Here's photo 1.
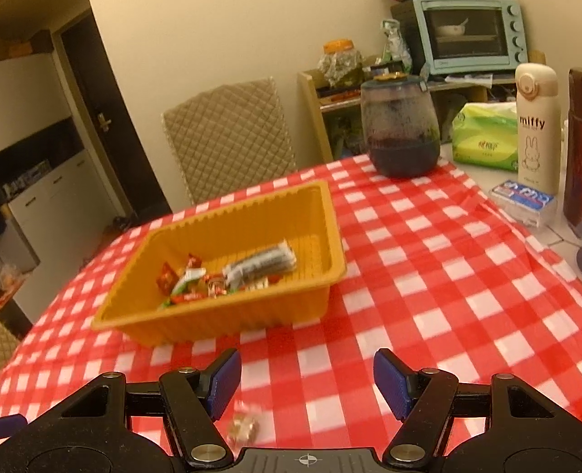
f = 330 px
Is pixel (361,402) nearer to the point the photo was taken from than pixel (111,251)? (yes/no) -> yes
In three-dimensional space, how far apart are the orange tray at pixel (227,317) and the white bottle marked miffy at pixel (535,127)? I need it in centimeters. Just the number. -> 44.0
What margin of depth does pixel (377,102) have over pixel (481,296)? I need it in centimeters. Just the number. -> 20.4
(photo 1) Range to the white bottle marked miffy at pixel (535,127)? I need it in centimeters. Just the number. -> 34.3
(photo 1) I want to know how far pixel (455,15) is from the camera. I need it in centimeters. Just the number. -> 90.1
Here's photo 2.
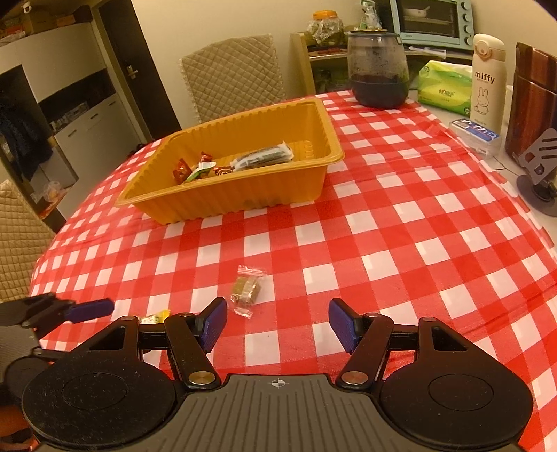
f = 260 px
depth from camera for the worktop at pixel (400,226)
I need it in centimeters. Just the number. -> 23.8
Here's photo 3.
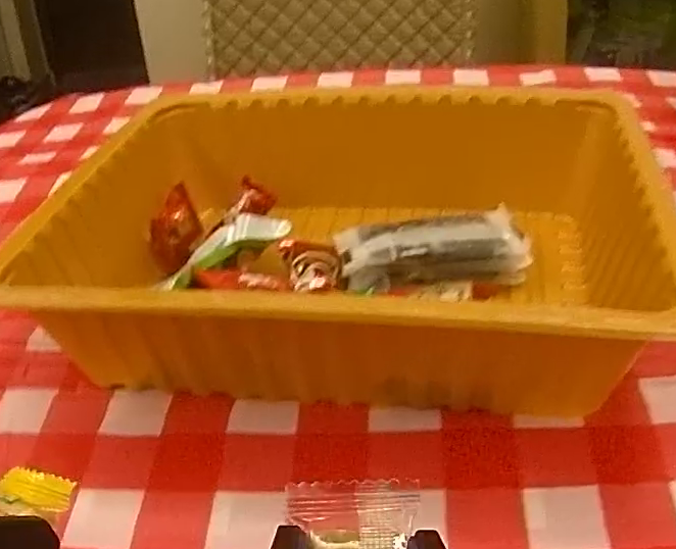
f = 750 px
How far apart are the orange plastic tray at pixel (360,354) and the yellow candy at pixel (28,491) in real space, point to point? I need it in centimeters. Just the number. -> 12.5
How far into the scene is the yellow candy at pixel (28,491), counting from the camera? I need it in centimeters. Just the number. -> 18.4
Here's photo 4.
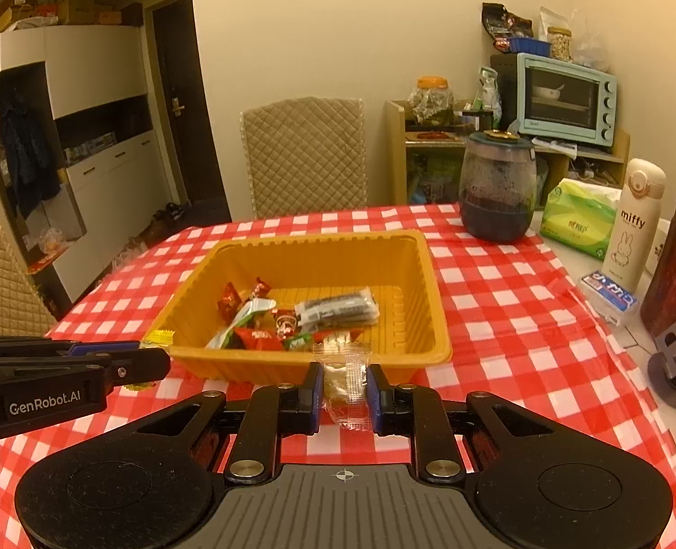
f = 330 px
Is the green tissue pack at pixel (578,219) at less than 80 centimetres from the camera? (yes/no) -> yes
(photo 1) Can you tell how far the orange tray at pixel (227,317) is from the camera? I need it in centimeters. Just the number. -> 30.8
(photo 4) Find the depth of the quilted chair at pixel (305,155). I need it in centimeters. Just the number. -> 110.3
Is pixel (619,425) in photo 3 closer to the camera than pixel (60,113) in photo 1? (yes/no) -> yes
